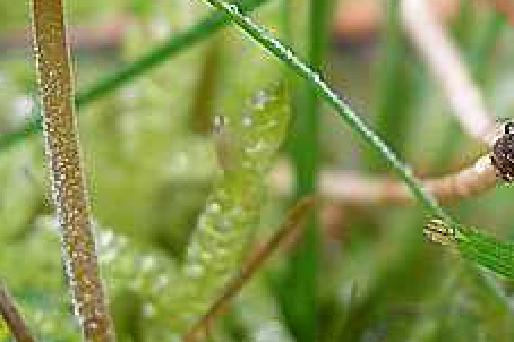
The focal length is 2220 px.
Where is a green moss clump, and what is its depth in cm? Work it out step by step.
Location: (234, 198)
Edges: (191, 320), (275, 84)
Apparent size = sqrt((275 - 191)^2 + (320 - 84)^2) = 251 px
Actual size ≈ 1.7 cm
Distance = focal length * actual size / apparent size = 2220 * 1.7 / 251 = 15.0 cm
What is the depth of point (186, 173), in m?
0.186
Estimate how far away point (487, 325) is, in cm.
15.7
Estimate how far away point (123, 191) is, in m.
0.183
